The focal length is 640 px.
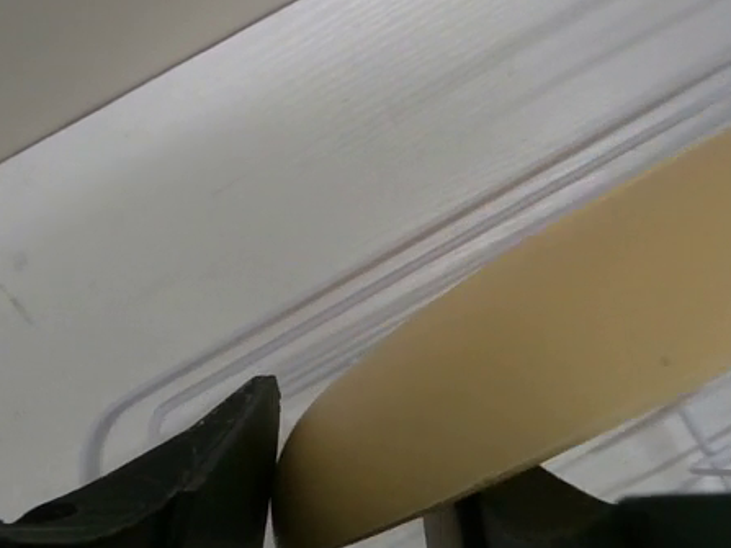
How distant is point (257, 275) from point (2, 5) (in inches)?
5.41

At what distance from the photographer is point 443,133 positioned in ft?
0.983

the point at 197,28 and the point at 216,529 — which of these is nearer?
the point at 216,529

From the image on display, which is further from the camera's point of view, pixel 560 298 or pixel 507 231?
pixel 507 231

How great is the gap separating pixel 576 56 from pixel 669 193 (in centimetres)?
24.6

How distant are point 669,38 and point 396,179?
14.5cm

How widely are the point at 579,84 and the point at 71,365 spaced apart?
0.266 metres

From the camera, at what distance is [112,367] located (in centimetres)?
28.6

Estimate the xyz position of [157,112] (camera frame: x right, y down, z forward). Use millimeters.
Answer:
(-97, -75, 304)

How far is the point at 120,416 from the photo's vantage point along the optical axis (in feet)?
0.926

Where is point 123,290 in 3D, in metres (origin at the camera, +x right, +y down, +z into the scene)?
(-0.110, 0.008, 0.291)

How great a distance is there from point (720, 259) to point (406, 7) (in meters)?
0.266

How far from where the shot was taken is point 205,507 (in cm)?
8.6

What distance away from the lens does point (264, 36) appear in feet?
1.011

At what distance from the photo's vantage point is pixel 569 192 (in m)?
0.295

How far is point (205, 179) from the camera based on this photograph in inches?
11.74

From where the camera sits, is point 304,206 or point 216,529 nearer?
point 216,529

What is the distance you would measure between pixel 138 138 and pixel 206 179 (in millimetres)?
38

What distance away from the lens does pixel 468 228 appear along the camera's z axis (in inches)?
11.51

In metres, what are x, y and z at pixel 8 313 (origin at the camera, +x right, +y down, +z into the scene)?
(-0.163, 0.018, 0.290)

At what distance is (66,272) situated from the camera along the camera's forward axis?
0.960ft
